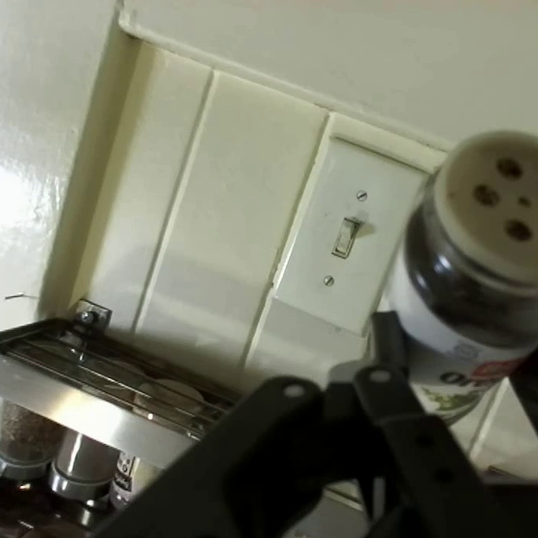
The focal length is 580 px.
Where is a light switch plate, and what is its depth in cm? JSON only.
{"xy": [364, 187], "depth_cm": 35.2}
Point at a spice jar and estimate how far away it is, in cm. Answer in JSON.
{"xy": [27, 434], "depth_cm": 36.0}
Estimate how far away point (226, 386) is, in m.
0.383
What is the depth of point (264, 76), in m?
0.342
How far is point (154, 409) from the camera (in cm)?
32.8
